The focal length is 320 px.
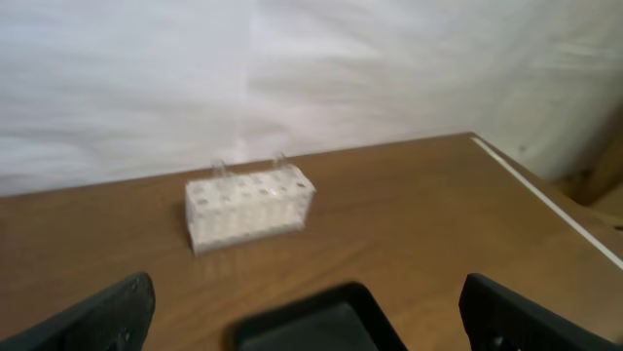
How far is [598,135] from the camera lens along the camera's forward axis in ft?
4.839

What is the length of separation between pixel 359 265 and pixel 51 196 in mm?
498

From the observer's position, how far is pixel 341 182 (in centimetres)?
66.9

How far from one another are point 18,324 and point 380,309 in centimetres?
42.0

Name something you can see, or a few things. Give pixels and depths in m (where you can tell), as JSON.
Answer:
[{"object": "rack", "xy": [249, 207], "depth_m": 0.453}, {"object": "tubes", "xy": [279, 163]}]

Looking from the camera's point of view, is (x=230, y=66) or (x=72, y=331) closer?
(x=72, y=331)

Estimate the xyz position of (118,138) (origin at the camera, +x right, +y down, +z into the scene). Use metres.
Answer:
(-0.295, -0.059, 0.496)

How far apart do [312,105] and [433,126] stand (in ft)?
1.406

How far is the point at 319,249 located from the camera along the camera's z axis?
517 millimetres

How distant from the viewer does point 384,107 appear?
74.1cm

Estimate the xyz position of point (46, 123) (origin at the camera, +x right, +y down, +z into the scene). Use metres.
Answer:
(-0.358, -0.073, 0.434)

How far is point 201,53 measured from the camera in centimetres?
47.5

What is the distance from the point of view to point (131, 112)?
1.576 feet

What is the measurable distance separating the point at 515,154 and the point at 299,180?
1.139m

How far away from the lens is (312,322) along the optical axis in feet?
1.358

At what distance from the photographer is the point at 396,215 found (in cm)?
62.1

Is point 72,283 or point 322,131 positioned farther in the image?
point 322,131

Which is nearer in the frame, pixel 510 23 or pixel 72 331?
pixel 72 331
